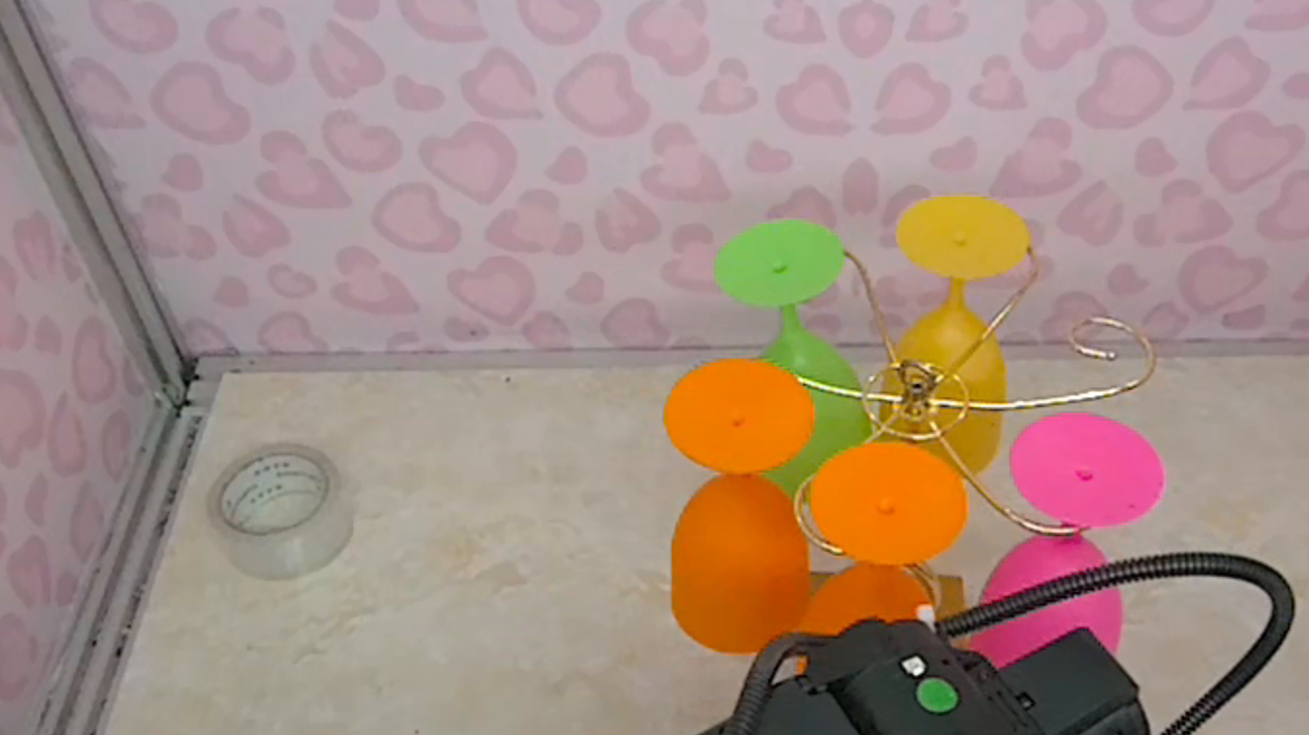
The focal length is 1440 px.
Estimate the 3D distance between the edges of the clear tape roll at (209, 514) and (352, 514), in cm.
11.4
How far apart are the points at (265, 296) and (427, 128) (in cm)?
23.3
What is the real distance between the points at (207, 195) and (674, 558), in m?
0.568
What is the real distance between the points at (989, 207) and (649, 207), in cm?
27.1
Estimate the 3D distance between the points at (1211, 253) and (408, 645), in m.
0.712
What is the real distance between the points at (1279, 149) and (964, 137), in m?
0.245
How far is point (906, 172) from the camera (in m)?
1.124
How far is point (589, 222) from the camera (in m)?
1.160
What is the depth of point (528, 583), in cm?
108.7
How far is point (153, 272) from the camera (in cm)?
119.0
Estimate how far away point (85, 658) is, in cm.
110.0
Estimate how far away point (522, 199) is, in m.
1.141
